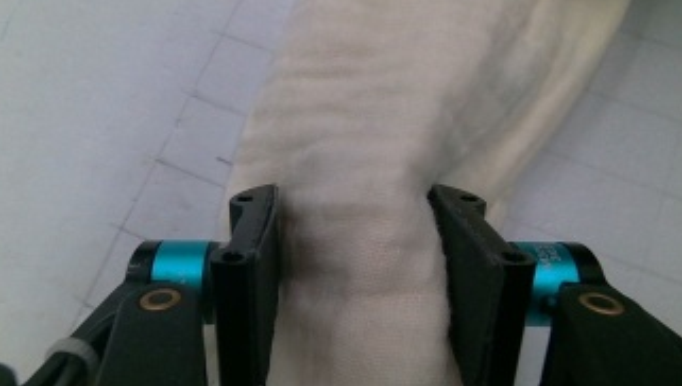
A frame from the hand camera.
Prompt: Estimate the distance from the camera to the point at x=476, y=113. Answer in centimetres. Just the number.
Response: 10.1

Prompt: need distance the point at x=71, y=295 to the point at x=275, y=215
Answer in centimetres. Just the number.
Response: 6.3

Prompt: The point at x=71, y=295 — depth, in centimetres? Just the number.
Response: 10.9

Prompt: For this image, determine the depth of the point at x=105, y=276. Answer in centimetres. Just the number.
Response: 11.0

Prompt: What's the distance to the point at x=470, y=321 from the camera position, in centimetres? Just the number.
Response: 7.5

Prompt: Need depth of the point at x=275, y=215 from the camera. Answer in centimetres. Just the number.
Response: 8.6

